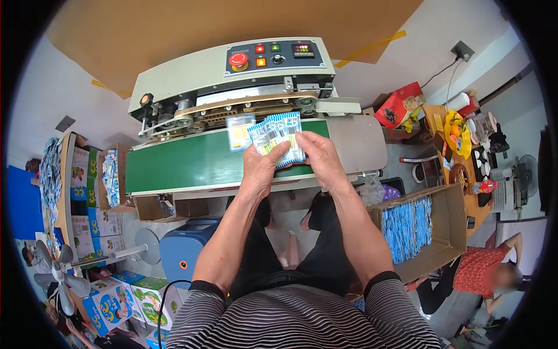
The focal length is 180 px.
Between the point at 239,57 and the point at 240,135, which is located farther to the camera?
the point at 240,135

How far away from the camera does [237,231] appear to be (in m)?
0.317

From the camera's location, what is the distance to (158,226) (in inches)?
38.60

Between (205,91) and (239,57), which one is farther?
(205,91)

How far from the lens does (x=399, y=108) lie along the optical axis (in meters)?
0.812

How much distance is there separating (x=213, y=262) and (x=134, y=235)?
1.216 m

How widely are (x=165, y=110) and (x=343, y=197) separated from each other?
45.8cm

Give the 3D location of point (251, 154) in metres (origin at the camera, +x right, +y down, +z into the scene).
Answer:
(-0.058, -0.032, 0.342)

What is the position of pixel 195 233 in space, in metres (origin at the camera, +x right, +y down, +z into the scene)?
(-0.364, 0.265, 0.664)

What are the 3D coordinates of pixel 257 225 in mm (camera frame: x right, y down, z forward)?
(-75, 177, 557)

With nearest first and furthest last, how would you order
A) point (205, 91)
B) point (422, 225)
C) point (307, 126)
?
point (205, 91), point (307, 126), point (422, 225)

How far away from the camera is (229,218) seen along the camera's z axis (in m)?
0.314

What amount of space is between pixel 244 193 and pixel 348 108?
0.328 m

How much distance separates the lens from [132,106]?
33.1cm

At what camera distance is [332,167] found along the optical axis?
0.319 meters

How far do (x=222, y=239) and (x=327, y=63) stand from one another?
0.440m

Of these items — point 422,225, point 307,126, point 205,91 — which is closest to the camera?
point 205,91

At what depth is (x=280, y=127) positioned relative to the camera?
35.2 cm

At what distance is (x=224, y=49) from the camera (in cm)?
35.3

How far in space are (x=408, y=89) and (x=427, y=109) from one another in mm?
164

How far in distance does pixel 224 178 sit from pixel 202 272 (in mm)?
231

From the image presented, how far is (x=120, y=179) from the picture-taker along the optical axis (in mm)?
682
